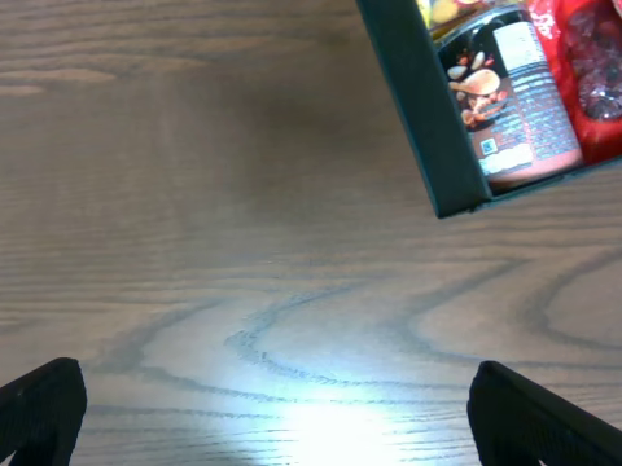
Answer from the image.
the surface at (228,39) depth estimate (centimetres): 31.9
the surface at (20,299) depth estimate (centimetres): 30.3
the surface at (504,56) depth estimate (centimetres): 24.5
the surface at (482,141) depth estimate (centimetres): 24.9
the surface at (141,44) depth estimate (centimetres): 31.7
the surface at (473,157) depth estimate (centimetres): 23.7
